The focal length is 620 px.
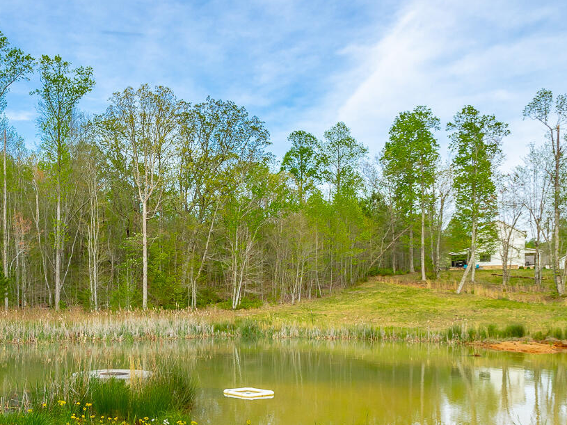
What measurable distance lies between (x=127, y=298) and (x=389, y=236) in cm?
3463

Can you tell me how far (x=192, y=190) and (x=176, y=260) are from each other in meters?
5.46

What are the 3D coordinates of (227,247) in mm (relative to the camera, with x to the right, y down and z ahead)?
(-4544, 2826, 49859)

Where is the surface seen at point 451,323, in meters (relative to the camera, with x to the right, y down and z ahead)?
(8.43, 6.01, 35.10)

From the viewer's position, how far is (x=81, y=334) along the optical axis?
24534 mm

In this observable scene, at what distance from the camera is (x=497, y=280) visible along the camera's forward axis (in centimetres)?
5872

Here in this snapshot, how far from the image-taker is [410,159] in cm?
6027

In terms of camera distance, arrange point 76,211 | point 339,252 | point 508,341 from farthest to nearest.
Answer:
point 339,252, point 76,211, point 508,341

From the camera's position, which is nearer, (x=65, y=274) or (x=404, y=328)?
(x=404, y=328)

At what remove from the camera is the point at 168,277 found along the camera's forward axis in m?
42.2

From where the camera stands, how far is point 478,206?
55613 mm

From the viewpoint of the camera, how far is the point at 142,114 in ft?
127

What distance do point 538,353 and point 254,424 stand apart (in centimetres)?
1851

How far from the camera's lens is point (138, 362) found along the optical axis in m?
18.6

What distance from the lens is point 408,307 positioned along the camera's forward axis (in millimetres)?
43352

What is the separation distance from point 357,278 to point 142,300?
30.4m

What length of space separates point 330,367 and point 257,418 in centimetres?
918

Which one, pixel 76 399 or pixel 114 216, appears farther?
pixel 114 216

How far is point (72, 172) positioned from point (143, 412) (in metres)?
31.8

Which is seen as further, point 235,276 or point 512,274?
point 512,274

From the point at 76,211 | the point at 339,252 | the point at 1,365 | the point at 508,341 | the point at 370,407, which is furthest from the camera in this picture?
the point at 339,252

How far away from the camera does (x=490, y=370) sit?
21460 mm

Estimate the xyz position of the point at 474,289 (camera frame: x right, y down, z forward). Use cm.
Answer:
(1365, 613, 5113)
